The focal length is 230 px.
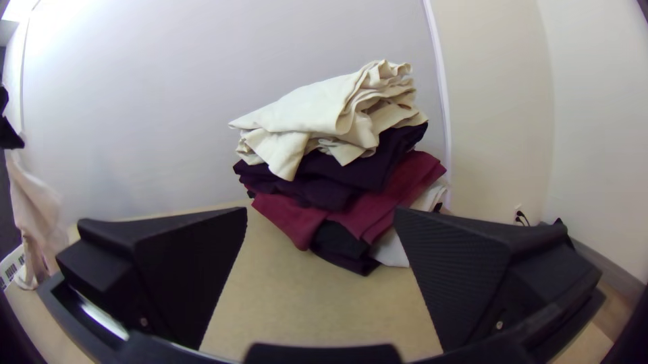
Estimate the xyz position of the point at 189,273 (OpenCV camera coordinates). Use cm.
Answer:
(-4.2, 3.7, 5.6)

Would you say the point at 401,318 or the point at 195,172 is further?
the point at 195,172

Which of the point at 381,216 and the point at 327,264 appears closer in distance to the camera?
the point at 381,216

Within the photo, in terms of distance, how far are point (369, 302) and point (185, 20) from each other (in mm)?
748

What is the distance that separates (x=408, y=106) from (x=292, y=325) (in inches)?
12.16

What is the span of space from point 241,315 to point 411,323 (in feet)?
0.60

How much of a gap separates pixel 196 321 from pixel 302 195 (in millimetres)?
242

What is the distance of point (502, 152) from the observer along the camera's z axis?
75.4 cm

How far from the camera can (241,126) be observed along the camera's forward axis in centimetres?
39.1

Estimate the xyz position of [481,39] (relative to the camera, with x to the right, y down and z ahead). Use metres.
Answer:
(0.582, -0.428, 0.634)

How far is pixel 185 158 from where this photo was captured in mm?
571

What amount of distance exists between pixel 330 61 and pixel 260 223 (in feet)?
1.45

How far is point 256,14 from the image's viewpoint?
1.721 feet

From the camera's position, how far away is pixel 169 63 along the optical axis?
506mm

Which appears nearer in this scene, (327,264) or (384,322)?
(384,322)

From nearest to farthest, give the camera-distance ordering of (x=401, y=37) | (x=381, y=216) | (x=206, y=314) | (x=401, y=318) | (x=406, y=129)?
1. (x=206, y=314)
2. (x=401, y=318)
3. (x=381, y=216)
4. (x=406, y=129)
5. (x=401, y=37)

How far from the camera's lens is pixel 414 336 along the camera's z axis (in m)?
0.15

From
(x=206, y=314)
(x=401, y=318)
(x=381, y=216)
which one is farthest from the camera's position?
(x=381, y=216)

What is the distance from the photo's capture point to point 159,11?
0.46 m

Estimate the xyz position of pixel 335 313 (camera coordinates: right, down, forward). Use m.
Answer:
(0.012, 0.165, 0.200)

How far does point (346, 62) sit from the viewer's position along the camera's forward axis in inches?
23.55

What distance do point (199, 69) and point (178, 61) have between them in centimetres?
7.6

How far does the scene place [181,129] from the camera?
55.4 centimetres
